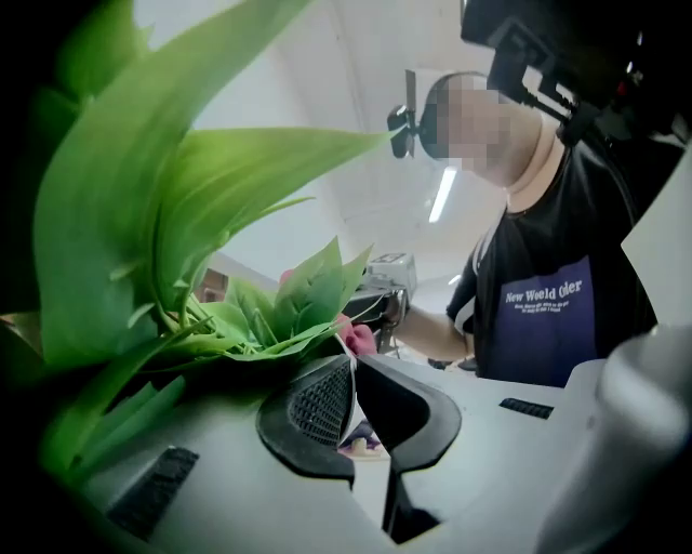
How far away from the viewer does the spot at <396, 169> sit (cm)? 185.5
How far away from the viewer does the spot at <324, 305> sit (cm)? 11.3
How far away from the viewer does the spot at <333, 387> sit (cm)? 8.1
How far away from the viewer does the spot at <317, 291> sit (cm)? 11.4
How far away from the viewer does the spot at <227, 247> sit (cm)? 30.0
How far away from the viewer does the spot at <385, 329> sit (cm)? 22.9
